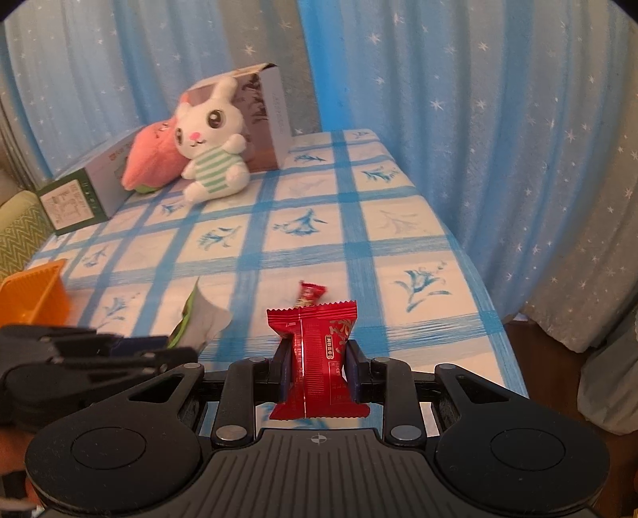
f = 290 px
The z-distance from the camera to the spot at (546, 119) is 472 millimetres.
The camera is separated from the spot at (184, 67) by 589 millimetres.
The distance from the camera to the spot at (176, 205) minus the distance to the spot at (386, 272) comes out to 180 millimetres.
